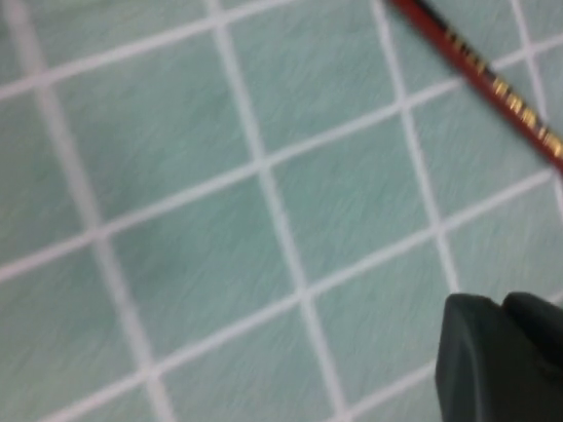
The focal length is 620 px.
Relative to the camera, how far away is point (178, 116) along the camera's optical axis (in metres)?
0.17

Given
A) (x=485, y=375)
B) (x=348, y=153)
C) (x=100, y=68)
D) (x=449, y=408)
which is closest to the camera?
(x=485, y=375)

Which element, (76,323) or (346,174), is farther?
(346,174)

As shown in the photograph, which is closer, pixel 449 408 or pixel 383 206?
pixel 449 408

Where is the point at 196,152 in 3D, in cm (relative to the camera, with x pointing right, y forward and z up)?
(-2.3, 17.1, 1.6)

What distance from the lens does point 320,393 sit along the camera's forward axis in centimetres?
18.8

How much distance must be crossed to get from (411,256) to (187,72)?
89 mm

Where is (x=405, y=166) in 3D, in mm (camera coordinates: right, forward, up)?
(38, 195, 14)

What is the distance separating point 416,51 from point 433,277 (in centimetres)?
7.1

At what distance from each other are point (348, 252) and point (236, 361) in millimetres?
47

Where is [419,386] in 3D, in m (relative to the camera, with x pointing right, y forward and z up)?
(0.044, 0.200, -0.056)

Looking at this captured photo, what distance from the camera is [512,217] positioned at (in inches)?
8.28

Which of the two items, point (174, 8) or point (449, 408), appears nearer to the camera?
point (449, 408)

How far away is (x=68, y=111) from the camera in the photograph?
6.16 inches

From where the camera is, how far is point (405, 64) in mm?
193

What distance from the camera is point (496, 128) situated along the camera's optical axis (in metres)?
0.21

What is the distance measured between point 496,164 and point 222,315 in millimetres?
103

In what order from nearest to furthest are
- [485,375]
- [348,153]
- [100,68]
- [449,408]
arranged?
[485,375] → [449,408] → [100,68] → [348,153]

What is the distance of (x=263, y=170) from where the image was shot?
178 millimetres

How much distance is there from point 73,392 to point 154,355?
2.3cm

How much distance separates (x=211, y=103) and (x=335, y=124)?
38 millimetres

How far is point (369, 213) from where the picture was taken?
0.19m

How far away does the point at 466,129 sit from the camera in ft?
0.67
